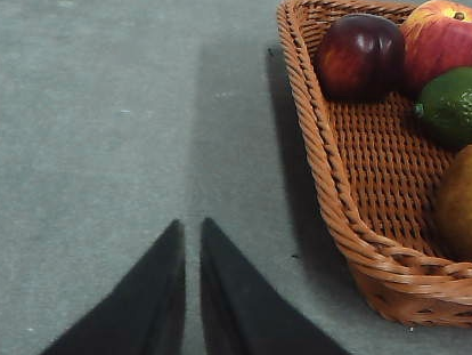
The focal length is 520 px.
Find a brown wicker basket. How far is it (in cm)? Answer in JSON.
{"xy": [375, 169], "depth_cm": 32.9}
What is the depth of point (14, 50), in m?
0.44
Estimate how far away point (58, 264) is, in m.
0.26
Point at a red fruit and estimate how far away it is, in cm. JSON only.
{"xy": [360, 53], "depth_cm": 36.3}
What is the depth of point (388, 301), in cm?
23.7
